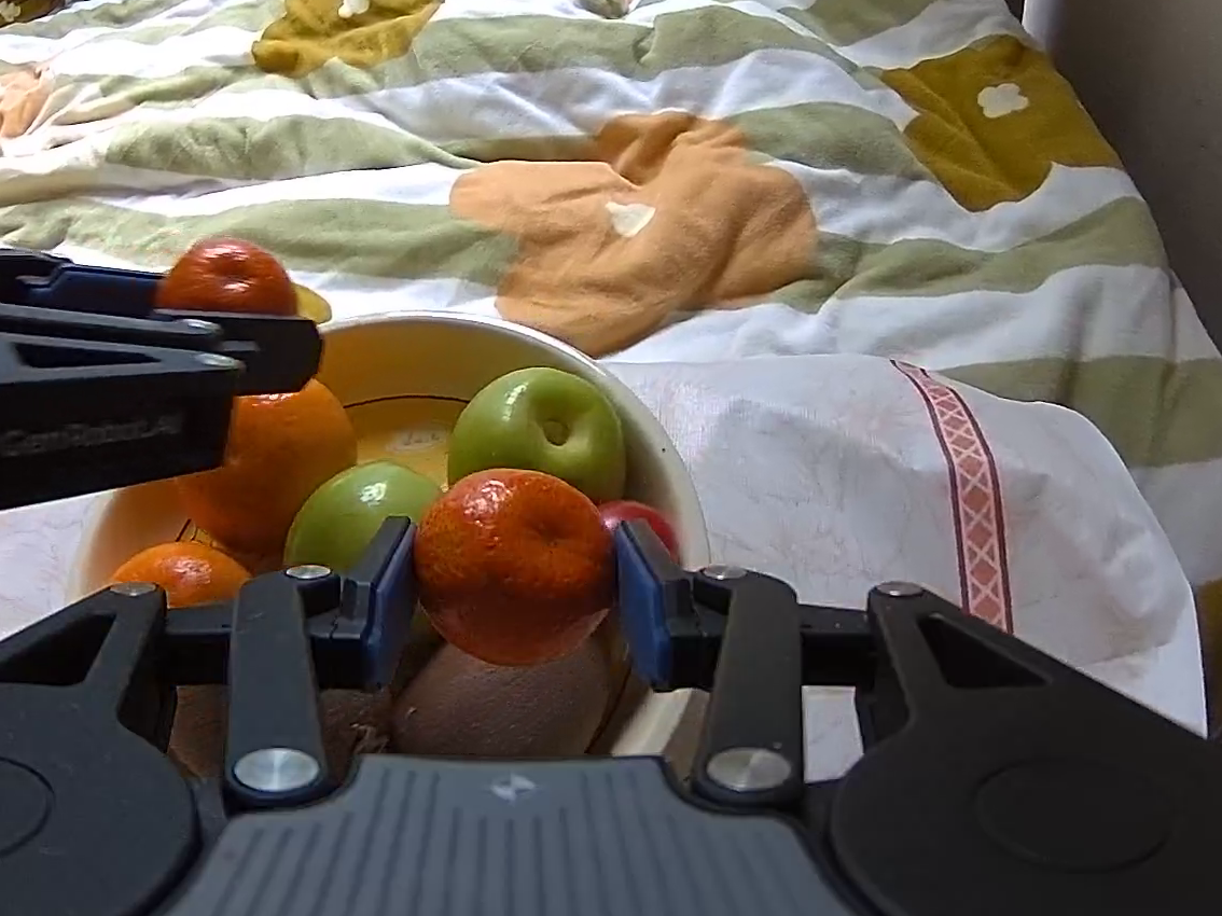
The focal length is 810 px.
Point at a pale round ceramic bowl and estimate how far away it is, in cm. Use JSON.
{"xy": [404, 372], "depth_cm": 29.0}
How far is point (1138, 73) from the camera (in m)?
0.73
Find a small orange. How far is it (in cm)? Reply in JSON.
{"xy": [512, 552], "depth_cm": 12.8}
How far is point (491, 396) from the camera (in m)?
0.23
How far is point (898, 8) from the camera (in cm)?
74.5
